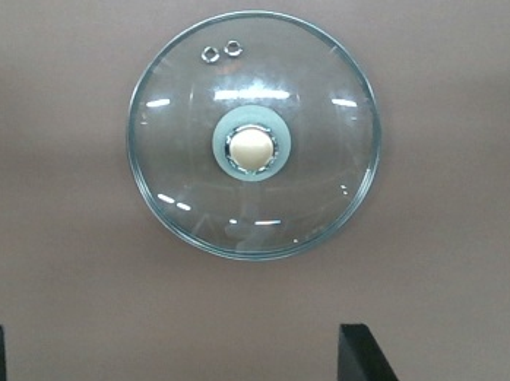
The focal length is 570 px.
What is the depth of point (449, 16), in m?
0.515
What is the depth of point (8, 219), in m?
0.568
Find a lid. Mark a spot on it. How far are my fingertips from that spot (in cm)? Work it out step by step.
Where the fingertips would meet: at (173, 337), depth: about 16.4 cm
Lid: at (253, 135), depth: about 51.3 cm
Ahead = object depth - fingertip depth = 51.3 - 16.4 = 34.9 cm
Right of the fingertips: about 5.0 cm
Down from the fingertips: about -5.1 cm
Distance = sqrt(ahead^2 + right^2 + down^2) = sqrt(34.9^2 + 5.0^2 + (-5.1)^2) = 35.6 cm
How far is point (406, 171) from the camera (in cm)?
53.8
